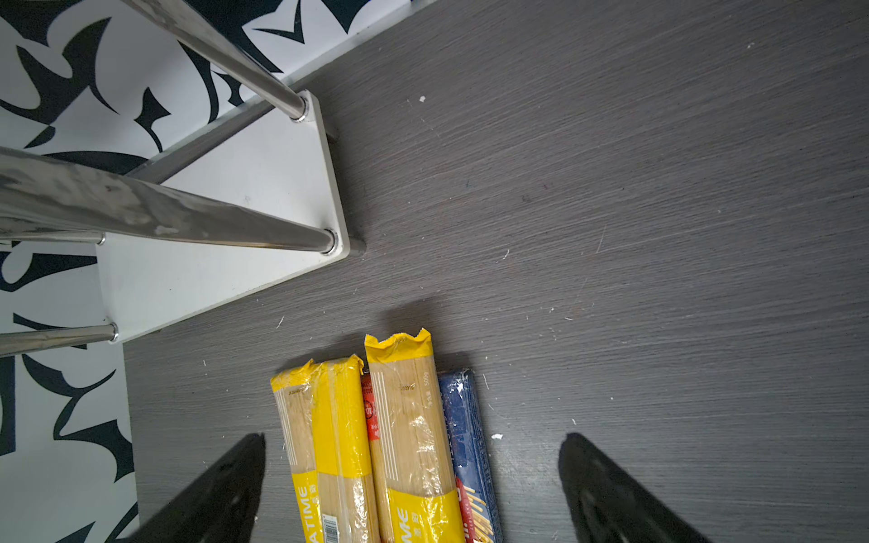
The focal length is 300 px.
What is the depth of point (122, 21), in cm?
38.1
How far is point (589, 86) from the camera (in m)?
0.319
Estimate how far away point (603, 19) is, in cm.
31.6
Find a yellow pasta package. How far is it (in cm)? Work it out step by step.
Location: (417, 460)
Edges: (380, 443), (446, 434)
Span in the image = √((446 - 380)² + (443 - 434)²) = 67 px
Physical span ≈ 7.6 cm
Distance from the camera = focal length × physical span / span in the image = 300 × 7.6 / 67 = 34.0 cm
